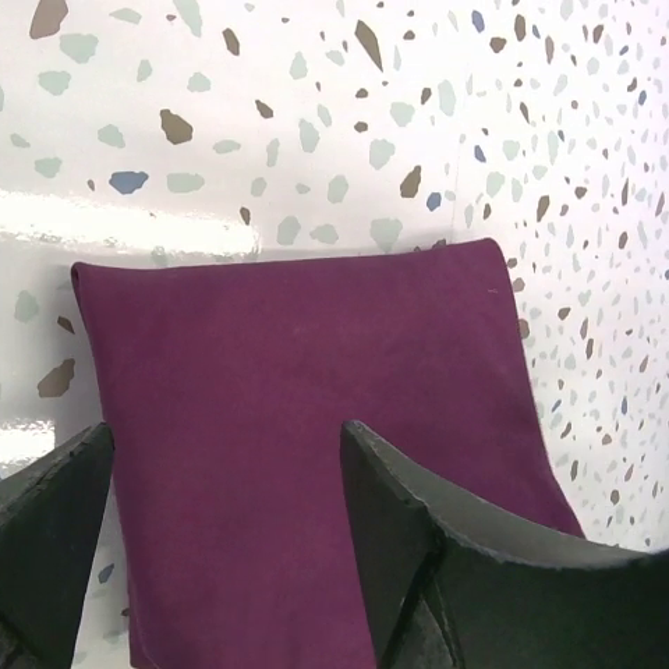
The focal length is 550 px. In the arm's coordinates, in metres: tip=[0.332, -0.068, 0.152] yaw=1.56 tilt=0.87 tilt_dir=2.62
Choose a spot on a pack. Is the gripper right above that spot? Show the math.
Pack: at (304, 377)
Where the gripper would land: (117, 372)
Error right in the picture ~ 0.097 m
Error up in the picture ~ -0.010 m
Picture right, in the arm's axes = (cos(yaw), sin(yaw)) = (cos(1.56), sin(1.56)) = (0.011, 1.000)
Picture up, in the arm's axes = (-sin(yaw), cos(yaw)) = (-1.000, 0.011)
Move = error right * picture right + error up * picture up = 0.097 * (0.011, 1.000) + (-0.010) * (-1.000, 0.011) = (0.011, 0.097) m
Goal = tip + move = (0.332, -0.068) + (0.011, 0.097) = (0.343, 0.029) m
Distance to move = sqrt(0.011**2 + 0.097**2) = 0.098 m
Lined up (within 0.02 m)? 0.098 >= 0.02, so no
